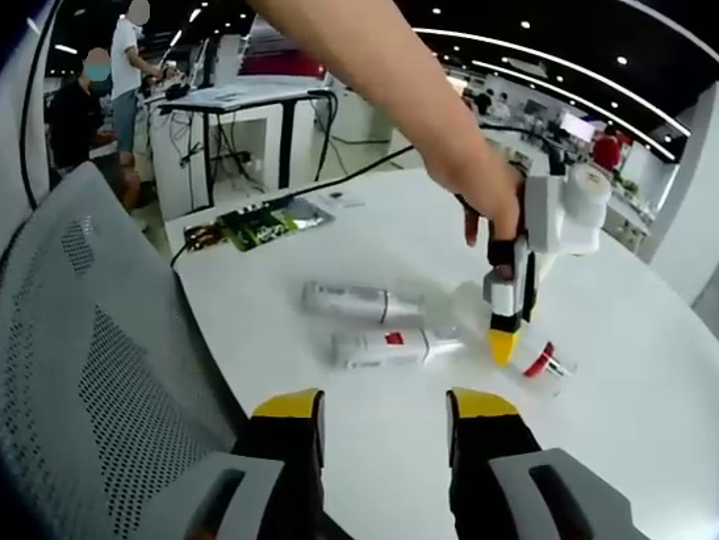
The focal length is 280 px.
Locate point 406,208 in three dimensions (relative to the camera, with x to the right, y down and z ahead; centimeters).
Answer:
(8.8, -11.7, 51.1)

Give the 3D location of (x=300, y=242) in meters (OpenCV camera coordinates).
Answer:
(-0.081, -0.037, 0.372)

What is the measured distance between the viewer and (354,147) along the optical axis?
3453 millimetres

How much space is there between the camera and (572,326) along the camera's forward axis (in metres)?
0.323

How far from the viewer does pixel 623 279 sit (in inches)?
19.33

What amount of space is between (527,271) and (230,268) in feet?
1.069

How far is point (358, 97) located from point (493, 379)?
374.8cm

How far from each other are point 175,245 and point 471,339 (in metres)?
0.398

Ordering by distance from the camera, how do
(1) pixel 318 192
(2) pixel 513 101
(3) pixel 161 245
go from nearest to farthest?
(1) pixel 318 192 → (3) pixel 161 245 → (2) pixel 513 101

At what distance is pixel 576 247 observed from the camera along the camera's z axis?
0.162 m

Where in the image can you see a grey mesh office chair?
(80,368)

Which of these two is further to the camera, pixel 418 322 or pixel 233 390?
pixel 418 322

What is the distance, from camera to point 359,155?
3215mm

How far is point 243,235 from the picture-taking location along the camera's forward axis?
36.0cm

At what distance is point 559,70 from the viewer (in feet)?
10.969

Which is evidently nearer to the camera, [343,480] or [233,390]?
[343,480]

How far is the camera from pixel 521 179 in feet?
0.642

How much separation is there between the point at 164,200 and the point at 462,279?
70.84 inches
